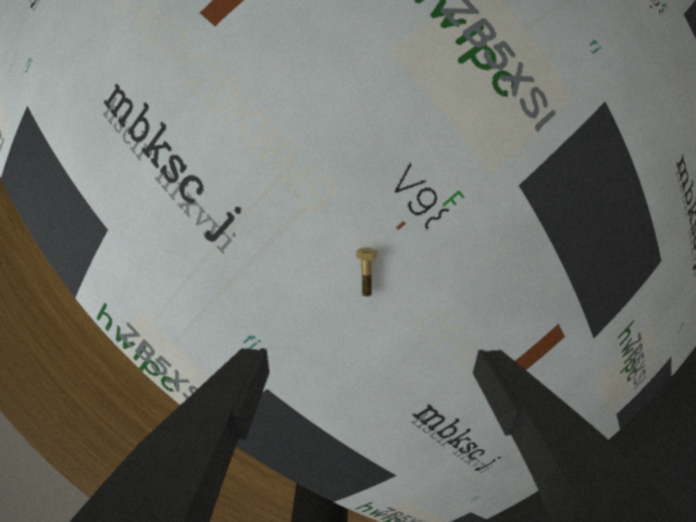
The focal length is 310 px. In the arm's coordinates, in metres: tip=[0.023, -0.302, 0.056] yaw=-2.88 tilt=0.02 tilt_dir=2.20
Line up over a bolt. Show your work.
Bolt: at (367, 269)
Going straight down, the gripper lands at: (365, 288)
Gap right in the picture ≈ 0.000 m
Gap up in the picture ≈ 0.012 m
Picture right, in the arm's axes = (cos(yaw), sin(yaw)) = (cos(-2.88), sin(-2.88)) = (-0.966, -0.259)
Picture up, in the arm's axes = (-sin(yaw), cos(yaw)) = (0.259, -0.966)
Move = gap right × picture right + gap up × picture up = 0.000 × (-0.966, -0.259) + 0.012 × (0.259, -0.966) = (0.003, -0.012) m
New position = tip + move = (0.023, -0.302) + (0.003, -0.012) = (0.026, -0.314) m
Length of the move = √(0.003² + (-0.012)²) = 0.012 m
Lined up to begin with (within 0.02 m)? 0.012 < 0.02, so yes
